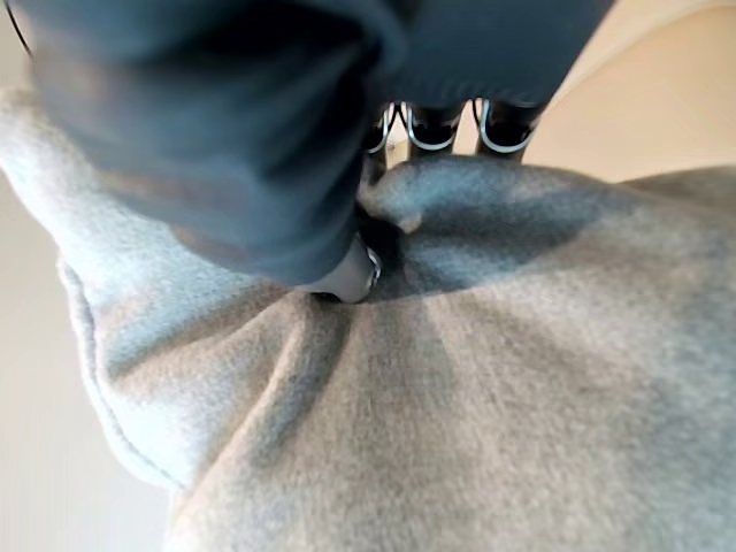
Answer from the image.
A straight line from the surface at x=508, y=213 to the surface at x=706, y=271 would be 4.8 cm long.
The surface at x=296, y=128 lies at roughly 5.8 cm from the camera.
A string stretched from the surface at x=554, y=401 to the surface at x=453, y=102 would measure 7.7 cm.
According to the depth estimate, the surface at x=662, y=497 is 7.5 cm from the camera.
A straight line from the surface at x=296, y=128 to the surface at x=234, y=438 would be 7.3 cm long.
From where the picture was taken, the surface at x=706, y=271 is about 8.9 cm away.
